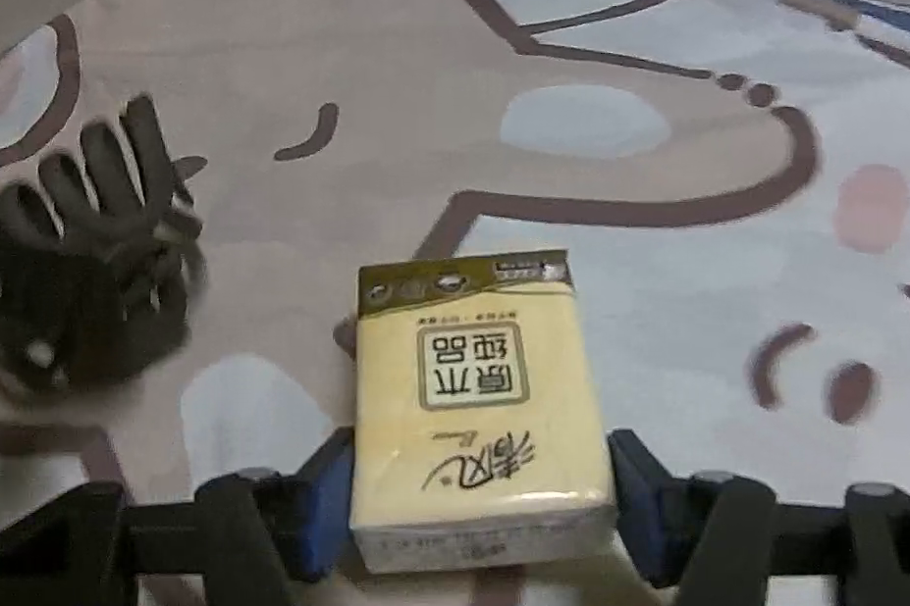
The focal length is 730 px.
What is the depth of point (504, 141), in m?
0.274
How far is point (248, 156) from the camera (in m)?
0.281
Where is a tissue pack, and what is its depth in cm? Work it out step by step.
Position in the image: (476, 408)
Opposite edges: (353, 422), (597, 402)
Size in the image = √((597 − 353)² + (422 − 402)²) = 245 px
Actual size ≈ 4.5 cm
Distance = focal length × actual size / size in the image = 730 × 4.5 / 245 = 13.4 cm
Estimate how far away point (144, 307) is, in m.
0.179
